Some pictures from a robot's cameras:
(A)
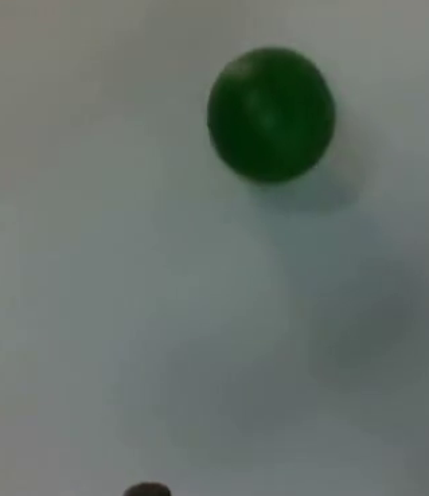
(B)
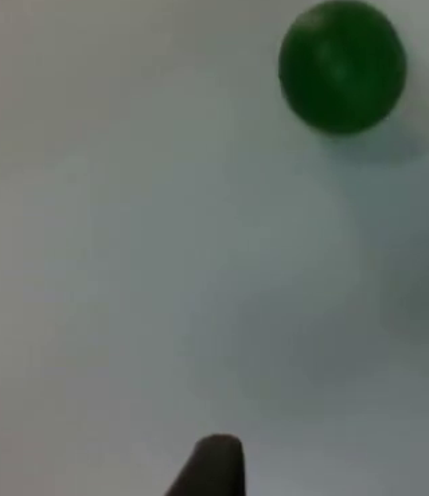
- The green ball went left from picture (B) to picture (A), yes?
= yes
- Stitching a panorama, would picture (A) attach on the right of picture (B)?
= yes
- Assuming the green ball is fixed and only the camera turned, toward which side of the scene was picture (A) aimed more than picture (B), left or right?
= right
